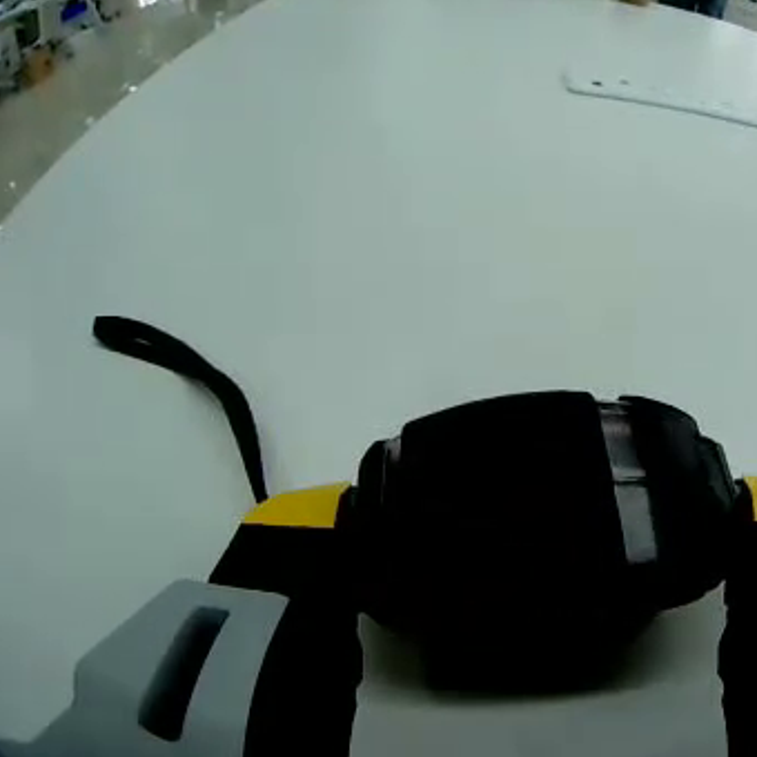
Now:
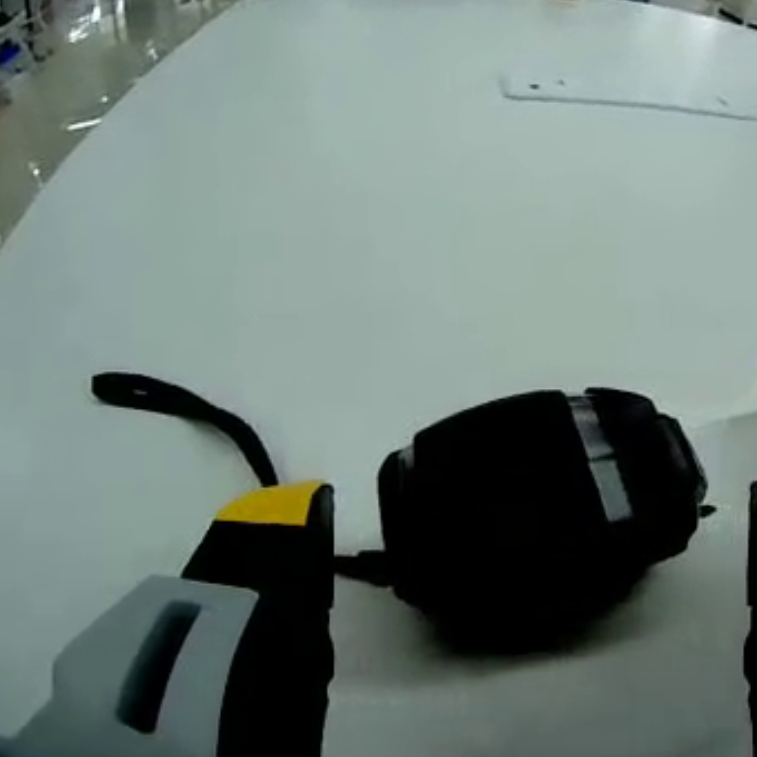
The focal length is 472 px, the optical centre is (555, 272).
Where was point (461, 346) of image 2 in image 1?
[488, 337]
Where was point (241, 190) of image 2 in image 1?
[281, 153]
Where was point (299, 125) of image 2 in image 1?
[351, 97]
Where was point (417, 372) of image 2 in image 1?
[435, 359]
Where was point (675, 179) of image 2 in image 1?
[735, 192]
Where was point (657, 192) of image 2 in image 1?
[716, 203]
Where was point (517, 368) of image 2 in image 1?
[545, 368]
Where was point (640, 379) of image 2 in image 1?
[678, 397]
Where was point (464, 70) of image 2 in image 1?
[527, 62]
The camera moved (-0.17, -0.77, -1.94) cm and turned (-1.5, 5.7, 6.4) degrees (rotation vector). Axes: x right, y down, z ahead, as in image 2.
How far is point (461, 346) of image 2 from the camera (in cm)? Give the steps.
Same point in image 1: (488, 337)
Lens distortion: small
Corrected for the turn = (488, 337) rotated by (1.5, -5.7, -6.4) degrees = (447, 335)
Parallax in x = 447 − 461 = -14 px
Pixels from centre = 447 − 555 = -108 px
Depth = (focal length × move right − pixels from centre × move ahead) / parallax = (472 × (-0.17) − (-108) × (-1.94)) / (-14) = (-80.24 − 209.52) / (-14) = -289.76 / (-14) = 20.7 cm
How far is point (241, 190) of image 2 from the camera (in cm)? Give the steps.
Same point in image 1: (281, 153)
Lens distortion: too large to triangulate
Depth by eye ≈ 26.4 cm
